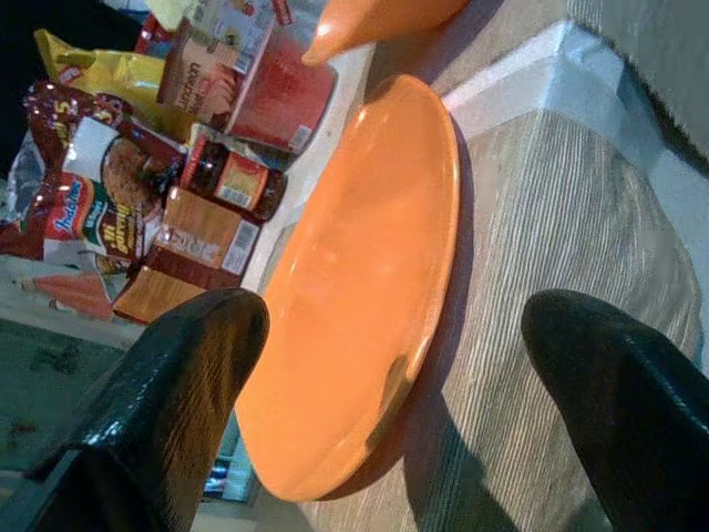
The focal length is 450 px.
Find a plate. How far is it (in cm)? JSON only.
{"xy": [355, 300], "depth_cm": 22.3}
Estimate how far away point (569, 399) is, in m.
0.088
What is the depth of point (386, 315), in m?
0.187
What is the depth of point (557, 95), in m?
0.162
